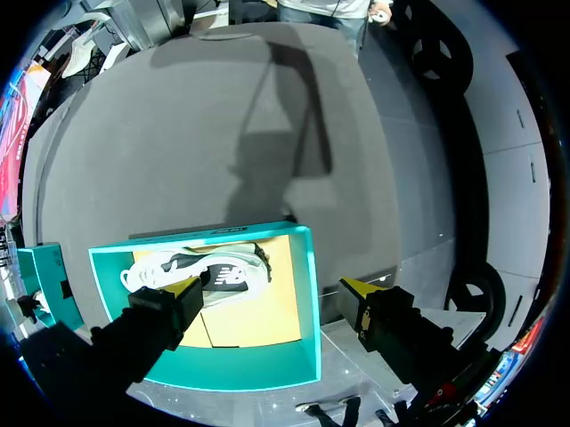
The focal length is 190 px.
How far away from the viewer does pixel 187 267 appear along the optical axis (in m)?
0.256

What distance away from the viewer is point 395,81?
4.155 ft

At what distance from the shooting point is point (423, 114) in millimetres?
1298

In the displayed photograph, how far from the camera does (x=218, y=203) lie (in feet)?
1.172

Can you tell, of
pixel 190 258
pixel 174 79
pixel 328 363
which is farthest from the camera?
pixel 328 363

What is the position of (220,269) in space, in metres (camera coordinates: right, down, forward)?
(-0.102, 0.099, 0.307)

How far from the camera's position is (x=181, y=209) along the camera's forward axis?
34.8 centimetres

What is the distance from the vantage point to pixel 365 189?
0.395 meters

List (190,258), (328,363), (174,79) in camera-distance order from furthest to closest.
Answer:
1. (328,363)
2. (174,79)
3. (190,258)

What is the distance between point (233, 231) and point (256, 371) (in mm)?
290

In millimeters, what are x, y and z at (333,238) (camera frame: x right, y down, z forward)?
(115, 55, 385)

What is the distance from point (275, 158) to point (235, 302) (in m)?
0.277

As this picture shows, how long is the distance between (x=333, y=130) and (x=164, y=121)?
0.392 metres

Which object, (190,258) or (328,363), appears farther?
(328,363)

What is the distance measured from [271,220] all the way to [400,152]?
144.7cm

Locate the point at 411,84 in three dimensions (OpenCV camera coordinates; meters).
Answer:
(1.447, -1.402, 1.290)

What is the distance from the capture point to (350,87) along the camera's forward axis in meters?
0.392

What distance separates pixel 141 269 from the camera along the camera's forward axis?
271mm

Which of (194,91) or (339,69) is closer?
(194,91)

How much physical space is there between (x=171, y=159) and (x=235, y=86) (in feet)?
0.725

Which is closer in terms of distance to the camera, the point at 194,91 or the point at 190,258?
the point at 190,258

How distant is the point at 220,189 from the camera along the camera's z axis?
0.358 meters

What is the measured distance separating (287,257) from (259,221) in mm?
91
